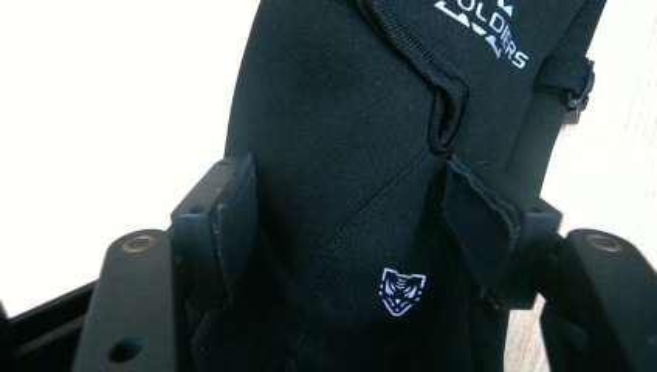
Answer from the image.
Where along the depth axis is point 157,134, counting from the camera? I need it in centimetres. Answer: 11.3 cm or so.
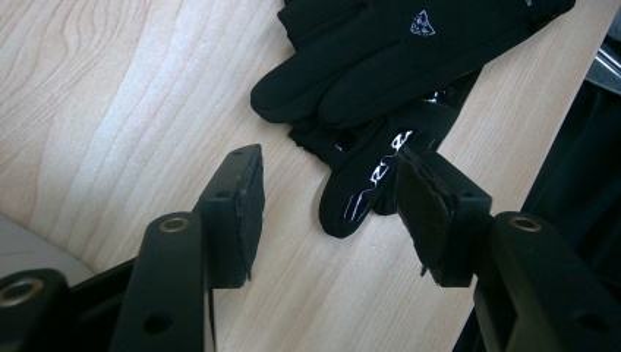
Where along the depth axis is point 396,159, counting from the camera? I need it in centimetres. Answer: 17.7 cm or so.
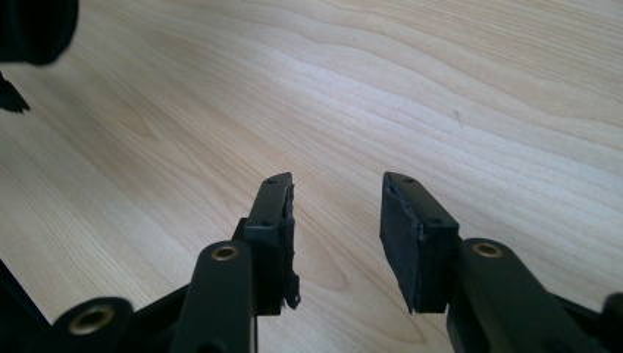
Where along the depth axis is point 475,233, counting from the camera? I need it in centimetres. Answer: 14.5 cm or so.
